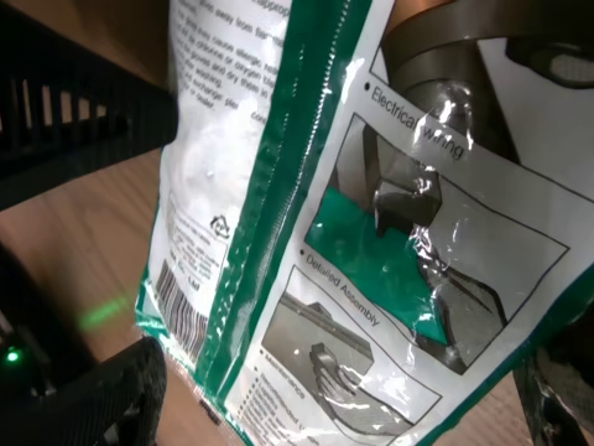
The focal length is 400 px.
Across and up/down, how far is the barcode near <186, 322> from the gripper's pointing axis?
It's 0.053 m to the left and 0.022 m down in the gripper's frame.
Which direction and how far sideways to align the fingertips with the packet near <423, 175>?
Maybe 0.018 m to the right.
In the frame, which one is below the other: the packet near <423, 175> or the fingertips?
In the frame, the fingertips are below the packet near <423, 175>.
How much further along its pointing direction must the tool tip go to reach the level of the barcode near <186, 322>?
The barcode near <186, 322> is 0.043 m ahead.
